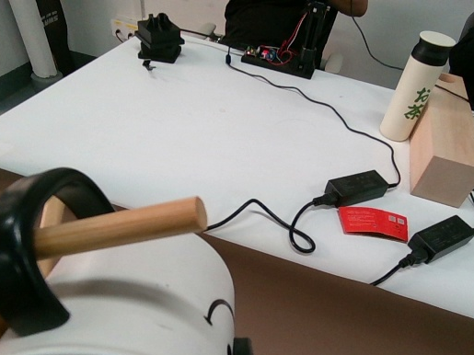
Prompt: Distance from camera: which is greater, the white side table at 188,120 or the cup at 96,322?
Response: The white side table.

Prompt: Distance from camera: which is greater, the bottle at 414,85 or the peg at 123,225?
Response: The bottle.

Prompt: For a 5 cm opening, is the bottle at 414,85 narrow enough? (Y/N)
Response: N.

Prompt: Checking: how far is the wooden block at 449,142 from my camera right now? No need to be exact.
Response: Approximately 65 cm.

